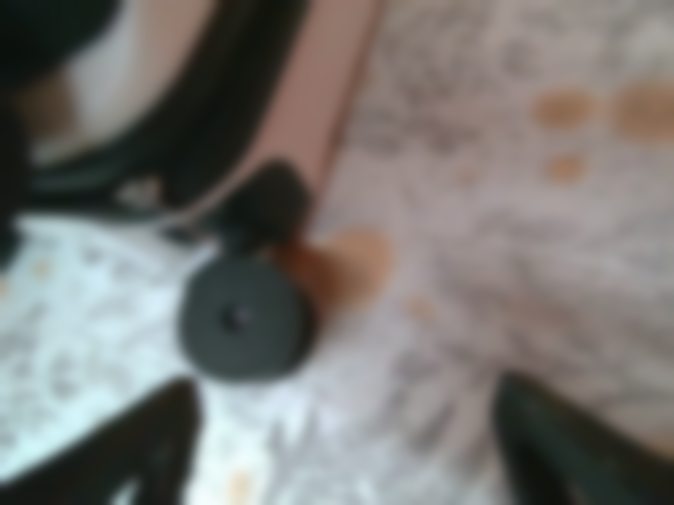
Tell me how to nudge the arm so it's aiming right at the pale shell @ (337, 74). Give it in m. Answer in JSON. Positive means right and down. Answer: {"right_m": -0.003, "down_m": -0.060}
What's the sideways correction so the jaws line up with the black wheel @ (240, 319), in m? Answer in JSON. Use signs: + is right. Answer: {"right_m": -0.044}
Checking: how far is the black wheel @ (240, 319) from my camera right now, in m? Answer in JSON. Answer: {"estimate_m": 0.176}
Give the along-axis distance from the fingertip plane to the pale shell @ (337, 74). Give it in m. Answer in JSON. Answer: {"estimate_m": 0.183}
